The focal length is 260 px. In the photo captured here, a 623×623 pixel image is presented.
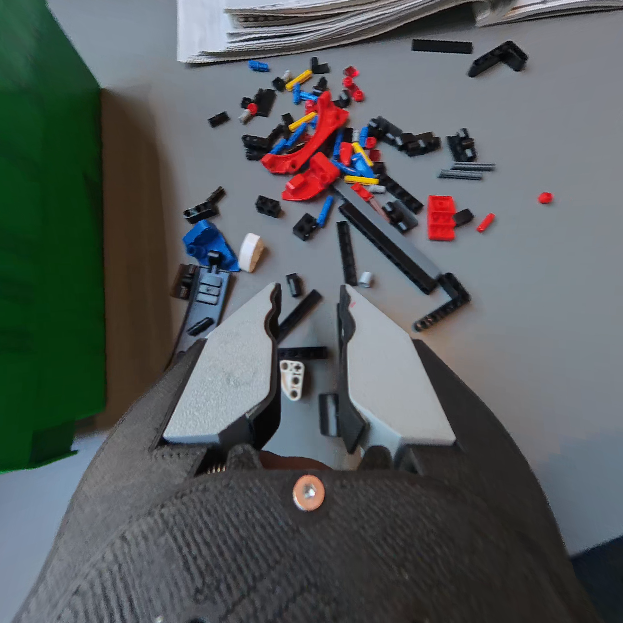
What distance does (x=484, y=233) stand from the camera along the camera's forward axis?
18.4 cm

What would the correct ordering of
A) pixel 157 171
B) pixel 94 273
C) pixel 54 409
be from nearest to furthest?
pixel 54 409
pixel 94 273
pixel 157 171

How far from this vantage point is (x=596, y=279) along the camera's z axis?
0.174 meters

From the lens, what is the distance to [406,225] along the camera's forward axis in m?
0.181

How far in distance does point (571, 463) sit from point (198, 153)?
1.070ft

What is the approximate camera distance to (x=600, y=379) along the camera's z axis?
0.162 m

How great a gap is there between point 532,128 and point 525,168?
36 millimetres

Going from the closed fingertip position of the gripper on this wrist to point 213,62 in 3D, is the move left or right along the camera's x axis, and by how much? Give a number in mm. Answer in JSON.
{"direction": "left", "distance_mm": 83}

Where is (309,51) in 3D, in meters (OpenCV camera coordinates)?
(-0.002, -0.221, 0.222)

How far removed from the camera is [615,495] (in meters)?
0.149

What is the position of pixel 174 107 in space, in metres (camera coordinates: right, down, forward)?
(-0.113, -0.168, 0.215)

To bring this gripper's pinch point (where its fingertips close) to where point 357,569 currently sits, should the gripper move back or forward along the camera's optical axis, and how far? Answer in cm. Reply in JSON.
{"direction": "back", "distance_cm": 11.1}

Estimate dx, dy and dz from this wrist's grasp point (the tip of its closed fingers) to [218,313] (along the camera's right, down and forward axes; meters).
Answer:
(-0.063, 0.016, 0.024)

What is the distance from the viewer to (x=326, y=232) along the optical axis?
0.619 feet

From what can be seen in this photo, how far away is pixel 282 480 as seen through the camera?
52 millimetres

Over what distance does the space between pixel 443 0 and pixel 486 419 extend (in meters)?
0.303

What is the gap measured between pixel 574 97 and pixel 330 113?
0.190m

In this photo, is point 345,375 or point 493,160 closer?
point 345,375

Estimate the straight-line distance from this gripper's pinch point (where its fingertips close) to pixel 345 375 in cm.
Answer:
8.1

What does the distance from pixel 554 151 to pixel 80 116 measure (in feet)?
1.137

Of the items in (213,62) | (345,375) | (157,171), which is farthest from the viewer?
(213,62)

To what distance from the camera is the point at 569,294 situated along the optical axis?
6.82 inches

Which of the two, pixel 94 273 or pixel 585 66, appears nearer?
pixel 94 273

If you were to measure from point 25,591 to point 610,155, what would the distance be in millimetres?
474

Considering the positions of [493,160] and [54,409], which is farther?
[493,160]

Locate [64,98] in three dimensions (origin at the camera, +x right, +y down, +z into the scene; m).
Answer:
(-0.163, -0.141, 0.173)

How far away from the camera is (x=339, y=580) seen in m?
0.040
